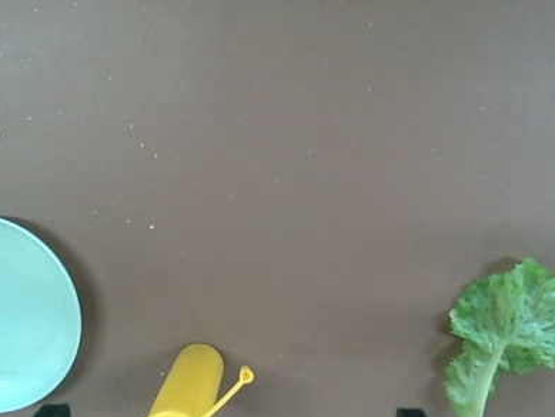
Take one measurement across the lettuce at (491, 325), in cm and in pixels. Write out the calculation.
Real size ≈ 10.1 cm
Opposite edges: (464, 292), (529, 372)
Size in pixels = √((529 − 464)² + (372 − 292)²) = 103 px
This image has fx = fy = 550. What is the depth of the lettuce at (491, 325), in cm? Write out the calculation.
Depth = focal length × real size / size in pixels = 550 × 10.1 / 103 = 53.9 cm
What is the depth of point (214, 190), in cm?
51.8
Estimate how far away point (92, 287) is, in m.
0.540
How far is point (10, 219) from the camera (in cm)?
53.1
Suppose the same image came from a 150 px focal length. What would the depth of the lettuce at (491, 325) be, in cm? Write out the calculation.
Depth = focal length × real size / size in pixels = 150 × 10.1 / 103 = 14.7 cm
